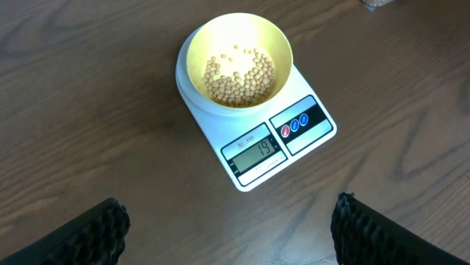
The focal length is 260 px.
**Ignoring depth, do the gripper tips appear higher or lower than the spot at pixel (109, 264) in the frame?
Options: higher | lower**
higher

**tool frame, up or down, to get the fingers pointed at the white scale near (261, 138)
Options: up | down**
down

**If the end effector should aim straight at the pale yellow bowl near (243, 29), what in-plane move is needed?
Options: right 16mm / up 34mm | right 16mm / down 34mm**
right 16mm / up 34mm

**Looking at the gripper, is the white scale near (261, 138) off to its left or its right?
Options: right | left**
right

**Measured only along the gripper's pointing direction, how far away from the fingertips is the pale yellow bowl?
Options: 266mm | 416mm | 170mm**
266mm

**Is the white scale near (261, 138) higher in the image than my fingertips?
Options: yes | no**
yes

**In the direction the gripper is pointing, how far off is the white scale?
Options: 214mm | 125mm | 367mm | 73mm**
214mm

